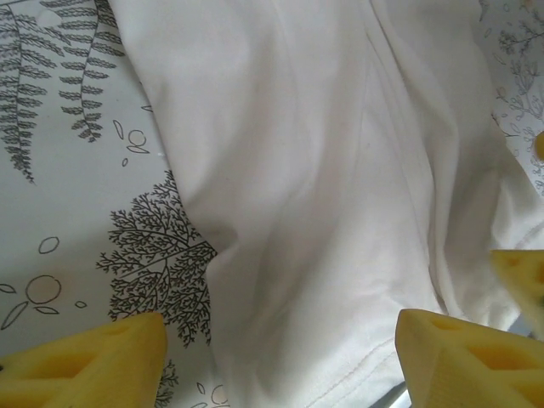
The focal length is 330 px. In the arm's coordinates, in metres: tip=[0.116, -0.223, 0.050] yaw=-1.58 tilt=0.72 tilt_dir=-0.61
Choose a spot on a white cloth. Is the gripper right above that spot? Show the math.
White cloth: at (348, 178)
Spot straight below the gripper: (236, 304)
Gap right in the image ~ 0.052 m
Gap up in the image ~ 0.052 m
Image right, in the arm's axes = (cos(yaw), sin(yaw)) = (cos(-1.58), sin(-1.58)) = (-0.009, -1.000)
Image up, in the arm's axes = (-sin(yaw), cos(yaw)) = (1.000, -0.009)
Move = gap right * image right + gap up * image up = 0.052 * (-0.009, -1.000) + 0.052 * (1.000, -0.009) = (0.052, -0.052) m
New position = tip + move = (0.116, -0.223) + (0.052, -0.052) = (0.168, -0.275) m
Distance to move = sqrt(0.052**2 + (-0.052)**2) = 0.074 m
Lined up (within 0.02 m)? 0.074 >= 0.02, so no
